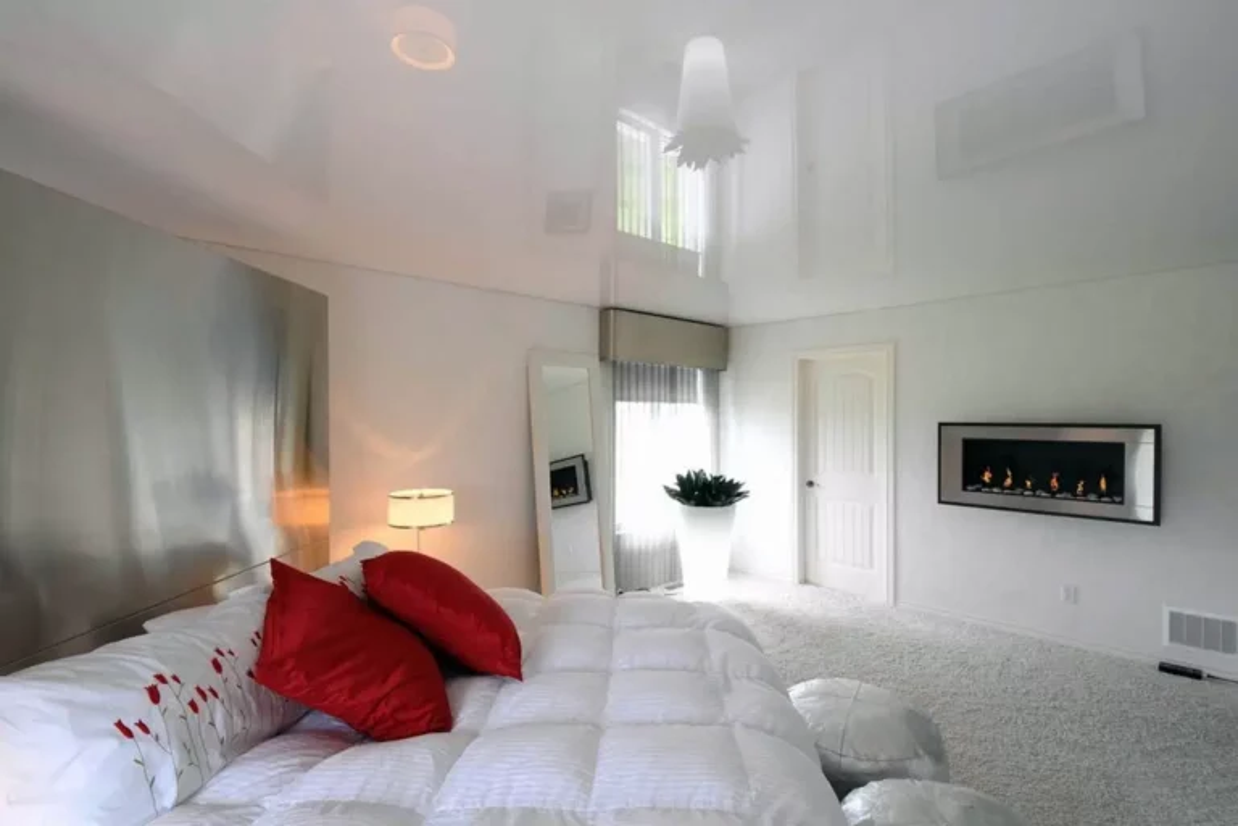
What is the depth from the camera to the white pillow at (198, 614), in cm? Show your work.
Opposite edges: (144, 623), (265, 603)
True size across the view: about 32.4 cm
Size in pixels = sqrt((265 - 144)^2 + (623 - 603)^2) = 123 px
Focal length: about 600 px
Depth = focal length * true size / size in pixels = 600 * 32.4 / 123 = 158.0 cm
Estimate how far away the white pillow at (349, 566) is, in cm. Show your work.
Opposite edges: (311, 572), (365, 598)
True size across the view: about 19.7 cm
Size in pixels = sqrt((365 - 311)^2 + (598 - 572)^2) = 60 px
Depth = focal length * true size / size in pixels = 600 * 19.7 / 60 = 197.0 cm
